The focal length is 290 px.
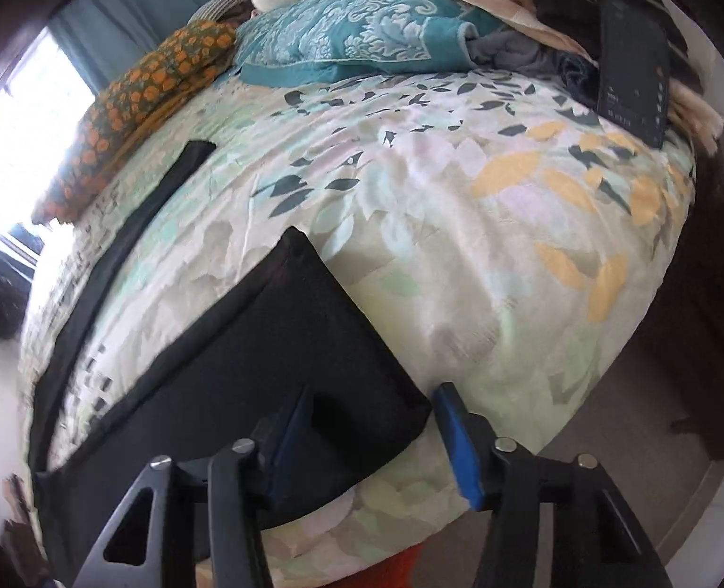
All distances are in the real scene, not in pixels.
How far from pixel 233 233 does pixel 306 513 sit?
0.211 m

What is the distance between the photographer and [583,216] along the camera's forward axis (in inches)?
4.87

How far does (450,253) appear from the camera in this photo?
14.6cm

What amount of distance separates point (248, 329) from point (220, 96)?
0.755 m

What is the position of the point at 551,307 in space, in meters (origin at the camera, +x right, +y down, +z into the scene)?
(0.091, 0.005, 0.118)

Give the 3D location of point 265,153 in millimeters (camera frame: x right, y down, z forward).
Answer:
(-106, -155, 280)

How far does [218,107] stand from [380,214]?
61.9cm

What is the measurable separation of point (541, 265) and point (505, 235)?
0.025m

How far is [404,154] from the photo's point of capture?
0.644ft

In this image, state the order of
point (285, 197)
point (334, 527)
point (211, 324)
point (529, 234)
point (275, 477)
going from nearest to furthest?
point (275, 477) → point (334, 527) → point (529, 234) → point (211, 324) → point (285, 197)

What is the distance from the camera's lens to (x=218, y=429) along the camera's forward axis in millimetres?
132

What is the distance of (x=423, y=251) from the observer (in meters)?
0.152

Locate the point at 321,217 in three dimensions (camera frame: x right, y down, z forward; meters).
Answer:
(-0.028, -0.053, 0.195)

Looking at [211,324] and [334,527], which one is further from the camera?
[211,324]

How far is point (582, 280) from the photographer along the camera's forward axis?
0.117m

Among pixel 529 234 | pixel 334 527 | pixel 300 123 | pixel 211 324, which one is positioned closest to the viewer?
pixel 334 527

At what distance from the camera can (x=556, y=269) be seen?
122mm

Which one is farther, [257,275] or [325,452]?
[257,275]

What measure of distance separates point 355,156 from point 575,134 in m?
0.176

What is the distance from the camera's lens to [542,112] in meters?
0.170

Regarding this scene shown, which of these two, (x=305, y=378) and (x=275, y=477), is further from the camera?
(x=305, y=378)

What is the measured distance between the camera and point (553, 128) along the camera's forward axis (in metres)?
0.158

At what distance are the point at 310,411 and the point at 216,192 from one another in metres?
0.275
